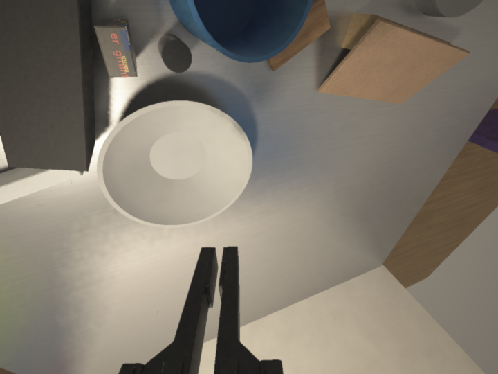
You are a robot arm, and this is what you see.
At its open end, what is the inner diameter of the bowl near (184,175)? 5 inches
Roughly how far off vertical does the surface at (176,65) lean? 90°
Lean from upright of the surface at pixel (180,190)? 51°
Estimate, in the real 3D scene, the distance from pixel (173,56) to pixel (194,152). 4 inches
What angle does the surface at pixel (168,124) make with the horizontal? 40°
